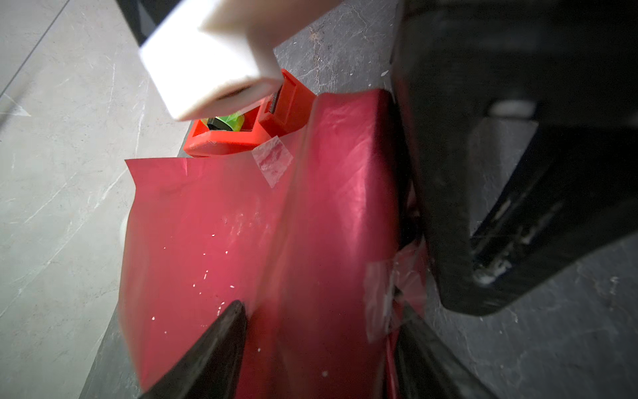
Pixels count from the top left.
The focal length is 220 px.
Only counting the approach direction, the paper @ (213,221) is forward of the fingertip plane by 53 millimeters.
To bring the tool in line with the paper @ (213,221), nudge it left.
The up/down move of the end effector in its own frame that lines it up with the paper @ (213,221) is 10 millimeters up.
